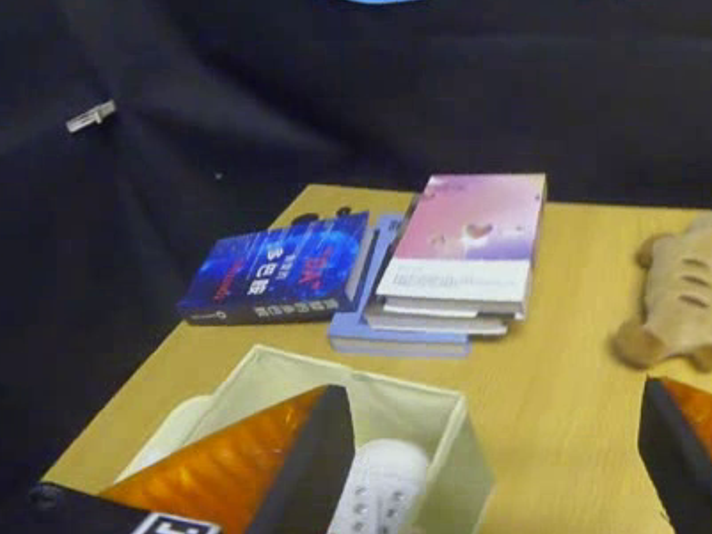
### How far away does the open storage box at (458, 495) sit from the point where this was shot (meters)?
About 0.422 m.

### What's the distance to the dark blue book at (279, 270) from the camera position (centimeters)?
About 78.0 cm.

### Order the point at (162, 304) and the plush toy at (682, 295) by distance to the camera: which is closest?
The plush toy at (682, 295).

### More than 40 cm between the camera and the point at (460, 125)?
Yes.

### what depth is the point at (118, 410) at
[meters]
About 0.724 m.

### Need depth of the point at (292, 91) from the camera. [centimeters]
About 96.7 cm.

